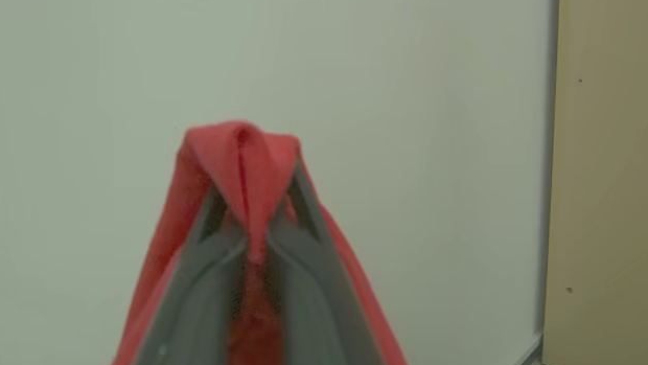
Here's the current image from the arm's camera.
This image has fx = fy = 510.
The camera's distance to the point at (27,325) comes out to 35.5 cm.
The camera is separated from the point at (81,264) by 37.7 cm.
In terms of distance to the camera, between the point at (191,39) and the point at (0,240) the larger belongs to the point at (191,39).
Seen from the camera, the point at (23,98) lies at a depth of 32.4 cm.
